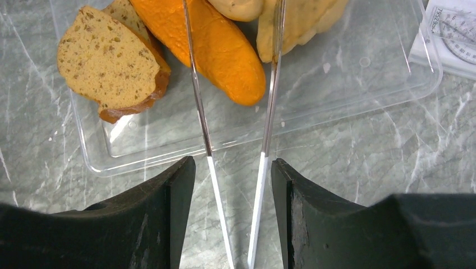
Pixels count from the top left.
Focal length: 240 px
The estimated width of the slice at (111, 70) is 0.110 meters.
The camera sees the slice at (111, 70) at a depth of 0.231 meters.
